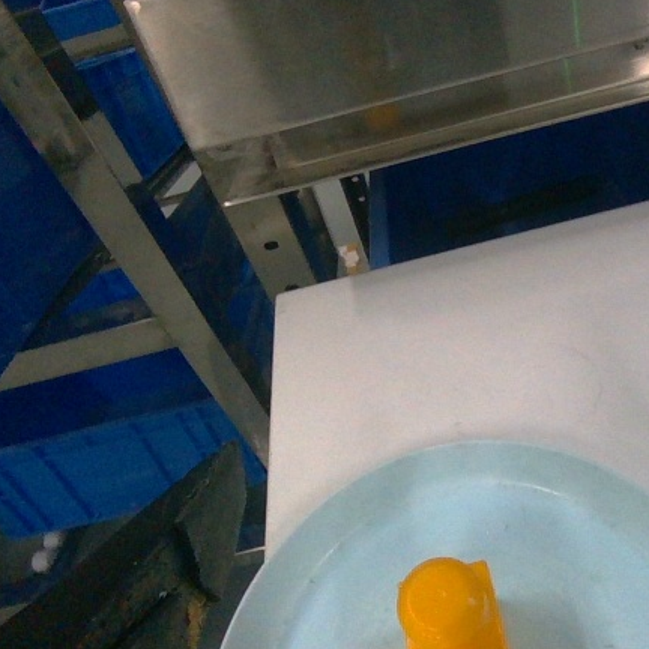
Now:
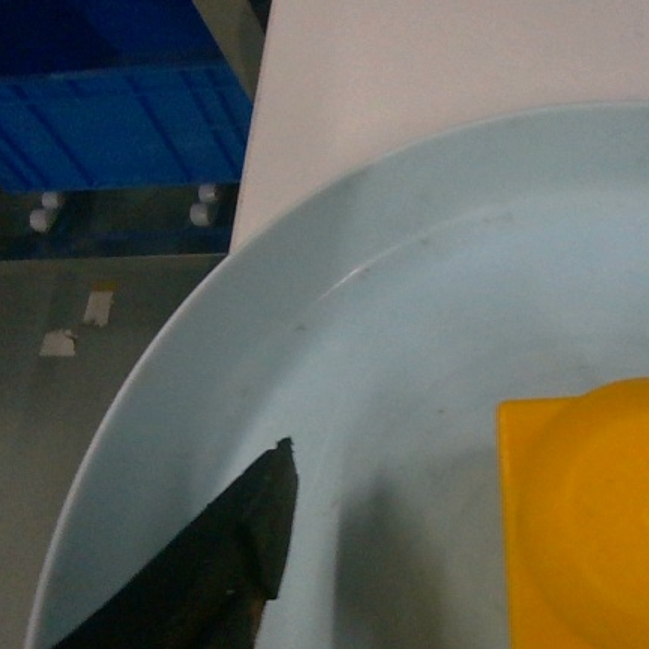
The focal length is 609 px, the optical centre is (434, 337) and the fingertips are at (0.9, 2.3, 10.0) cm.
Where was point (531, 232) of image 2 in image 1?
[417, 508]
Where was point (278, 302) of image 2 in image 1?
[300, 566]
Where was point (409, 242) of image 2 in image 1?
[360, 526]
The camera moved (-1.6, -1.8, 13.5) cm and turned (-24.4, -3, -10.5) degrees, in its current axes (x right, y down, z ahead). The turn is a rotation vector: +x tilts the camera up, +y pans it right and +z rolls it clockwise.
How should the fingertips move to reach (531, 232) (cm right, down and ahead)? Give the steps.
In image 1: (417, 508)
Lens distortion: small
Corrected for the turn = (417, 508) rotated by (24.4, 3, 10.5) degrees = (443, 242)
Parallax in x = 443 - 531 = -88 px
Pixels from centre = 443 - 434 = 9 px
Depth = (focal length × move right - pixels from centre × move ahead) / parallax = (609 × (-1.6) - 9 × 13.5) / (-88) = (-974.4 - 121.5) / (-88) = -1095.9 / (-88) = 12.5 cm
Right of the camera = (x - centre x) × depth / focal length = (531 - 434) × 12.5 / 609 = 2.0 cm
Down from the camera = (y - centre y) × depth / focal length = (232 - 337) × 12.5 / 609 = -2.2 cm
Offset = (right, down, depth) - fingertips = (2.0, -2.2, 12.5) - (0.9, 2.3, 10.0) = (1.1, -4.5, 2.5) cm
Between the fingers? no
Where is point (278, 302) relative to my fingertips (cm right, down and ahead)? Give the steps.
In image 1: (300, 566)
Lens distortion: too large to triangulate
Estimated depth ≈ 11.8 cm
Right of the camera = (x - centre x) × depth / focal length = (278 - 434) × 11.8 / 609 = -3.0 cm
Down from the camera = (y - centre y) × depth / focal length = (302 - 337) × 11.8 / 609 = -0.7 cm
Offset = (right, down, depth) - fingertips = (-3.0, -0.7, 11.8) - (0.9, 2.3, 10.0) = (-3.9, -3.0, 1.8) cm
Between the fingers? no
